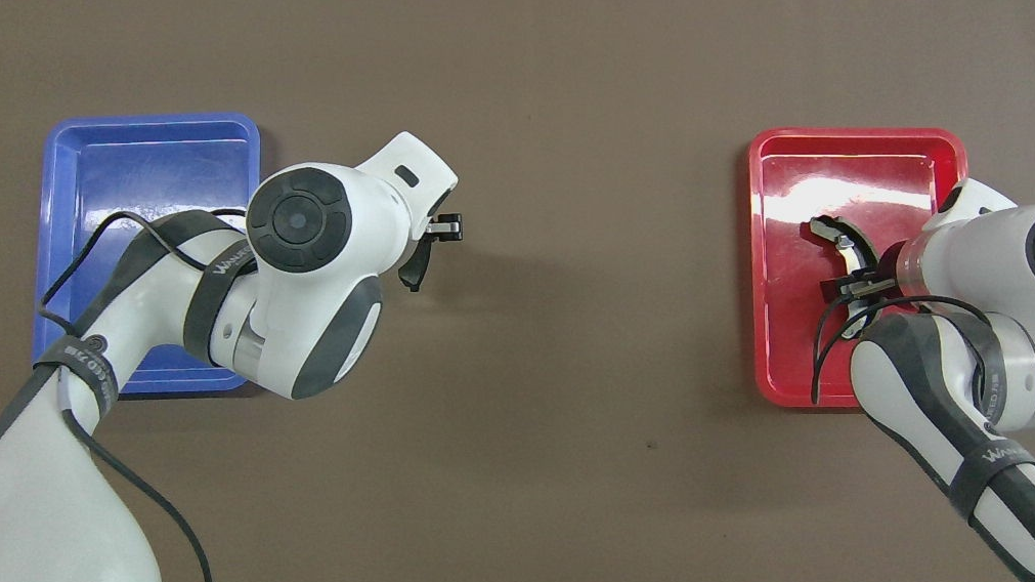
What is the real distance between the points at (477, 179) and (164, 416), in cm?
47.2
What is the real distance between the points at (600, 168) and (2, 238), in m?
0.748
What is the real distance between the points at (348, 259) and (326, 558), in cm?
49.9
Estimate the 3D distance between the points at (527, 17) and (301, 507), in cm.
66.2
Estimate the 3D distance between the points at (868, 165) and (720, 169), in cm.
18.4
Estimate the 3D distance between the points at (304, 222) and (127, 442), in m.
0.552
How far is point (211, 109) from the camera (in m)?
0.878
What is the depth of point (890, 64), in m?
0.886
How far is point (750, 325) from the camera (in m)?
0.850
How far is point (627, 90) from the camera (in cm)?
88.6
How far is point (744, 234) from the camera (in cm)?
86.2
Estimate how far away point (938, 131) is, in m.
0.854
